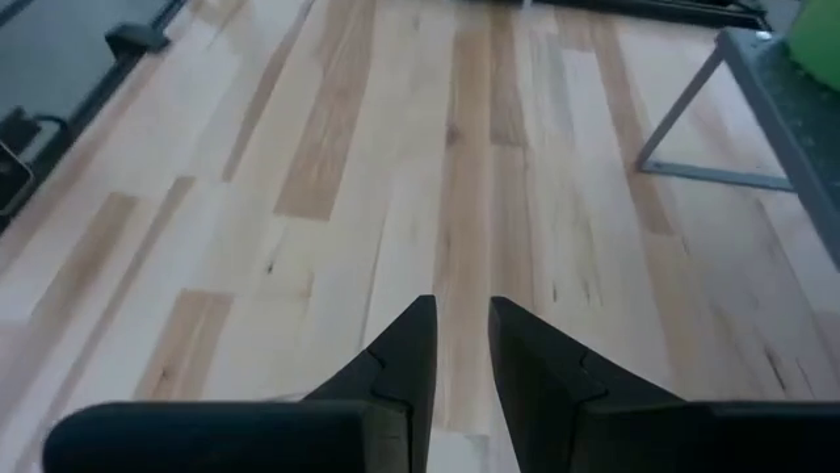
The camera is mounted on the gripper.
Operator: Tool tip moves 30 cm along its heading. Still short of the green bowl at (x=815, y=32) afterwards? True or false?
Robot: False
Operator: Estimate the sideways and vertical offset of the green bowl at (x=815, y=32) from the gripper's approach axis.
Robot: You'd move 9.2 in to the right and 3.3 in up.
